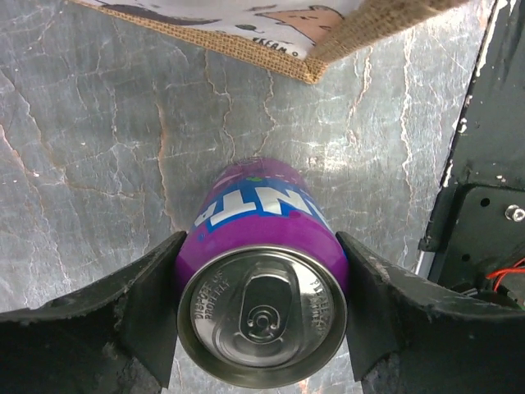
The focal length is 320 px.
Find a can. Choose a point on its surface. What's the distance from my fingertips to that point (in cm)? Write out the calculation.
Where the fingertips would meet: at (262, 237), depth ~ 14.9 cm
Can: at (261, 264), depth ~ 9.5 cm
Forward = object depth - fingertip depth = 9.5 - 14.9 = -5.4 cm
Right of the fingertips ~ 0.1 cm
Down from the fingertips ~ 0.1 cm
Straight-line distance = sqrt(forward**2 + right**2 + down**2) = sqrt((-5.4)**2 + 0.1**2 + 0.1**2) = 5.4 cm
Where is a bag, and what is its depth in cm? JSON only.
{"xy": [290, 37], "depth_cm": 15.2}
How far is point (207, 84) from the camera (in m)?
0.18
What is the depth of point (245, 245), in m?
0.10
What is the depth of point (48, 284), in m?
0.22
